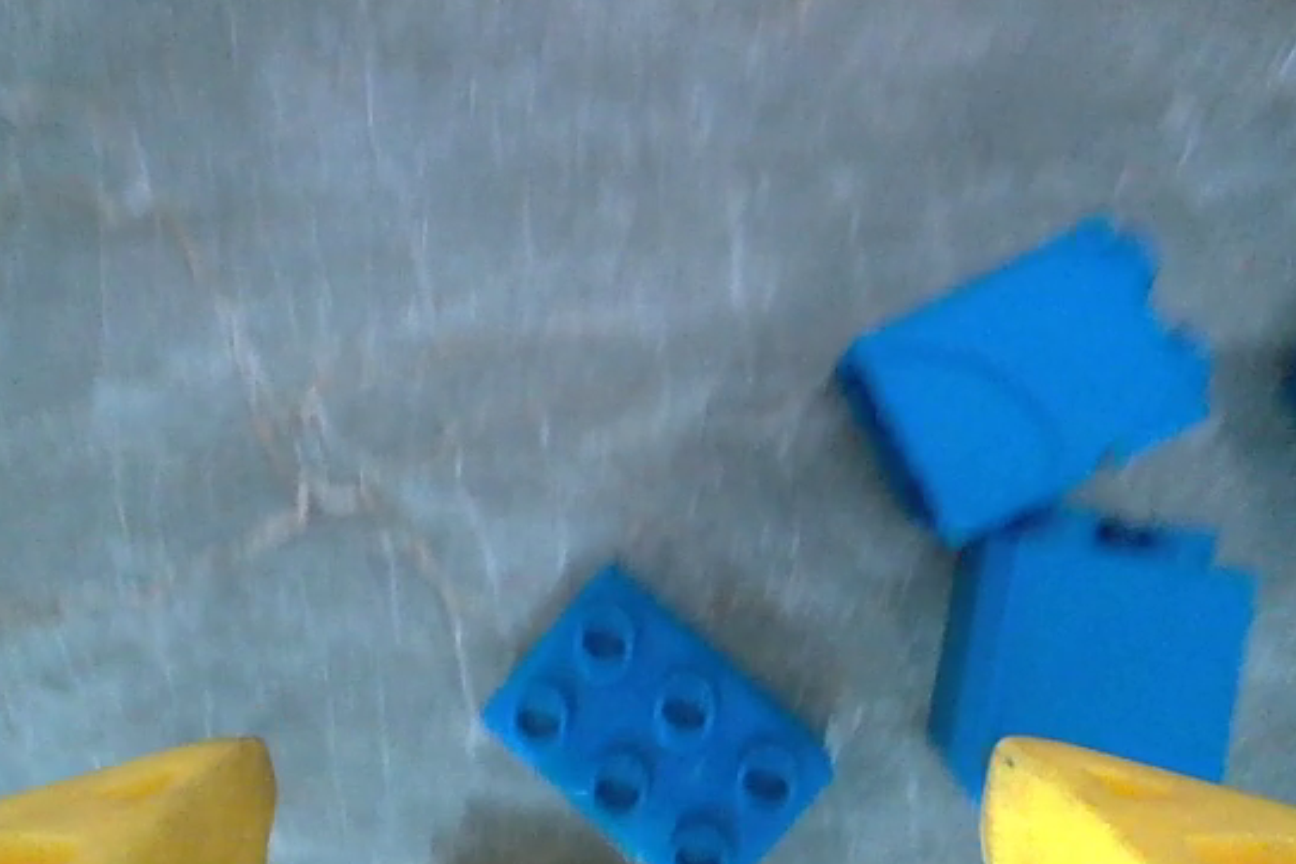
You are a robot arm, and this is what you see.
the studs-up blue brick located at 636,717 length - 47 millimeters
the studs-up blue brick located at 636,717 z distance from camera - 145 millimeters
the studs-up blue brick located at 636,717 breadth - 32 millimeters
